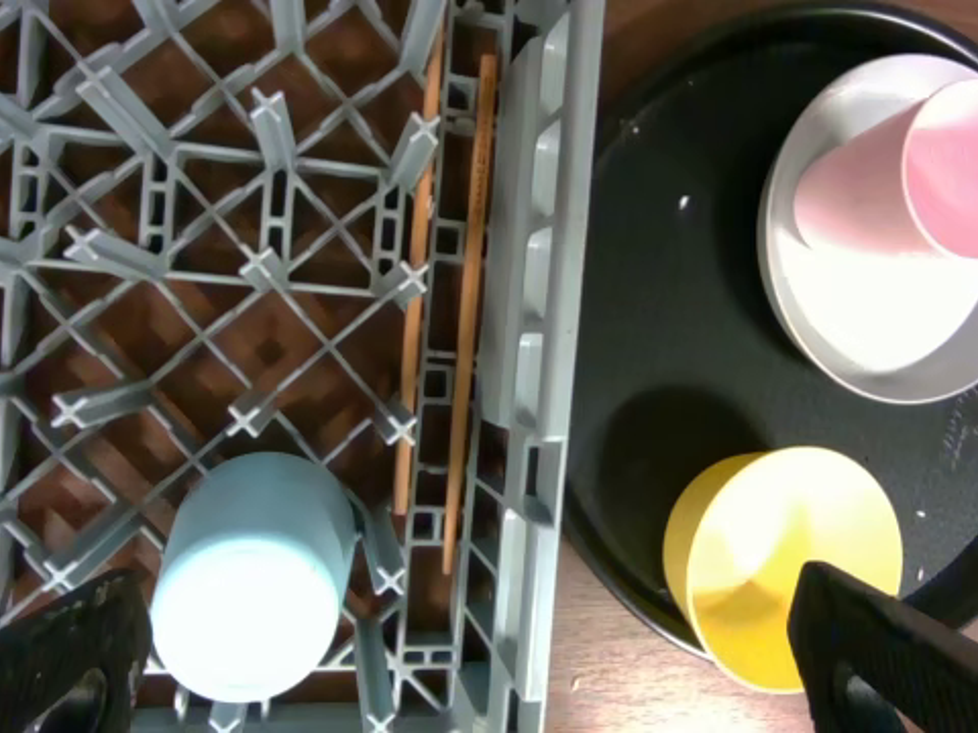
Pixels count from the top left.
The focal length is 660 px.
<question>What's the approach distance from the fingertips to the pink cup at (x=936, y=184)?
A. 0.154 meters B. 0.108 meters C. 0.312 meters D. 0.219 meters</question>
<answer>D</answer>
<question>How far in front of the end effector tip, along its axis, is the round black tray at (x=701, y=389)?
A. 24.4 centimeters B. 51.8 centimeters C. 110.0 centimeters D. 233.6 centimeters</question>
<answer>A</answer>
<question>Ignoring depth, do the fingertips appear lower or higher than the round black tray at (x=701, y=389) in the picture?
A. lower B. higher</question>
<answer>A</answer>
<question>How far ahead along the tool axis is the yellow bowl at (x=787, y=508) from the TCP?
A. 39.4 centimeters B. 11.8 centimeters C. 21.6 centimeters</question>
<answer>C</answer>
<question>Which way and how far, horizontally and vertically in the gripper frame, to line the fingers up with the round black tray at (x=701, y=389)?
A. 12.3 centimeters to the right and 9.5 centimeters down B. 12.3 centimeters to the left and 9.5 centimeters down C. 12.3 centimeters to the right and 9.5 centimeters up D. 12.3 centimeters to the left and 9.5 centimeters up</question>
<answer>A</answer>
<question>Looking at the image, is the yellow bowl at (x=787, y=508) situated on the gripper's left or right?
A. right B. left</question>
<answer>A</answer>
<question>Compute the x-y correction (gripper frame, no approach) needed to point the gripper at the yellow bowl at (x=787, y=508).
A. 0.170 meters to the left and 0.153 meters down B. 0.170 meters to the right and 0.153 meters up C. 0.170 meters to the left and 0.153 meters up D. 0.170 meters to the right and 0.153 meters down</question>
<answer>D</answer>
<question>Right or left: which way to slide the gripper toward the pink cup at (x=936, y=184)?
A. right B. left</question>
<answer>A</answer>
